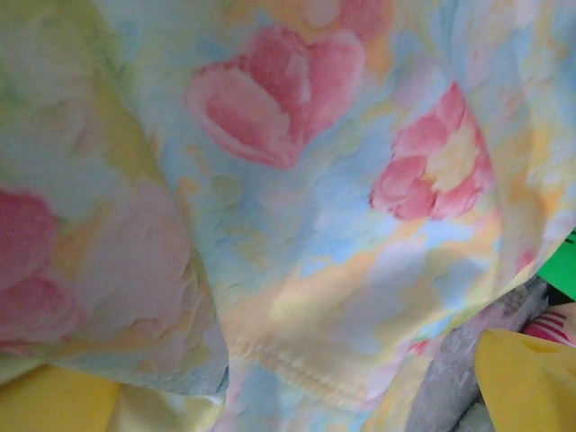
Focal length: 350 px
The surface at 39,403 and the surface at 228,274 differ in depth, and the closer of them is the surface at 39,403.
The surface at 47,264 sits 68 mm from the camera.
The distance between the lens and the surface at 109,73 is 69 mm.
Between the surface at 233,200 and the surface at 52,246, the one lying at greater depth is the surface at 233,200.
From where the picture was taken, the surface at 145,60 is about 73 mm away.
